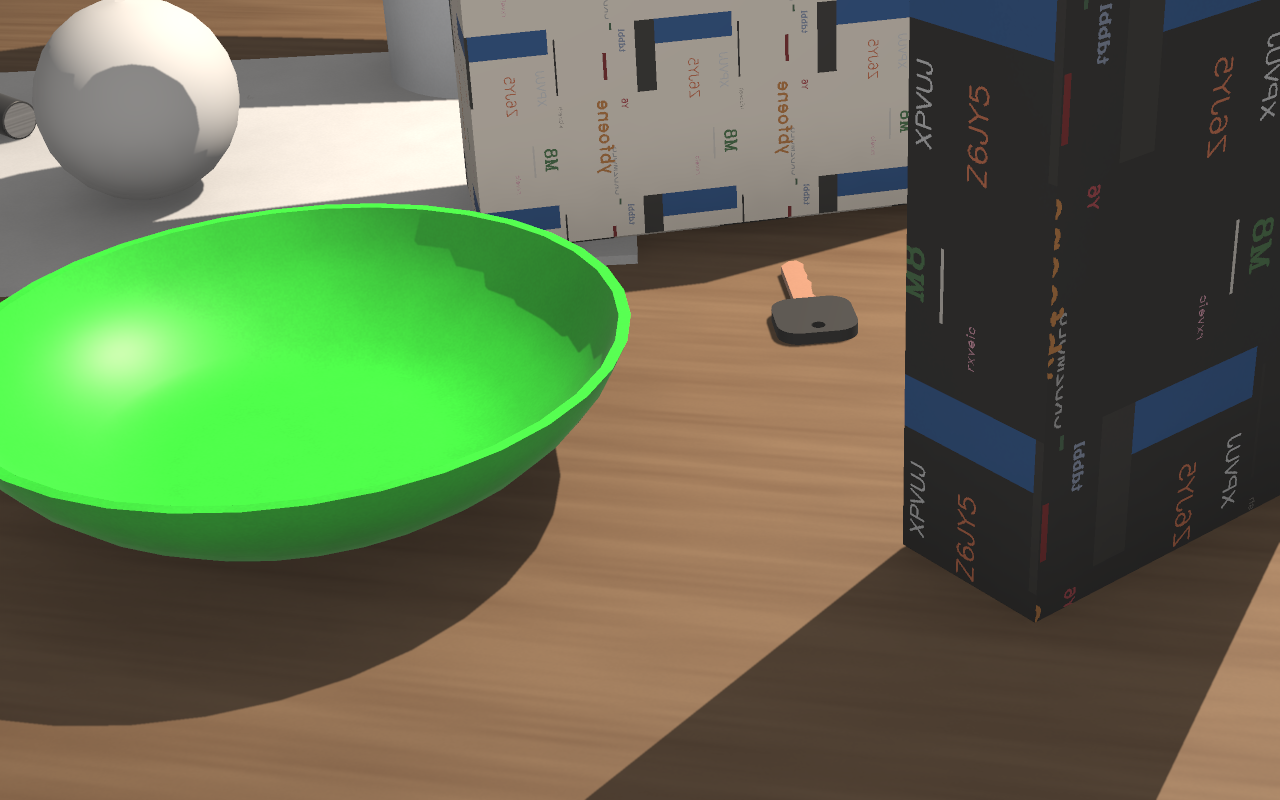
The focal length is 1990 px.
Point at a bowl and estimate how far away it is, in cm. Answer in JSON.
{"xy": [299, 377], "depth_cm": 54.5}
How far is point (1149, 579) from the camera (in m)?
0.444
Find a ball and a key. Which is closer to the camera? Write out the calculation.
Ball: at (136, 98), depth ≈ 62.8 cm
Key: at (811, 312), depth ≈ 56.6 cm
Comparison: 56.6 < 62.8
Closer: key
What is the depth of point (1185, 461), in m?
0.442
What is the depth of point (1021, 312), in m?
0.402
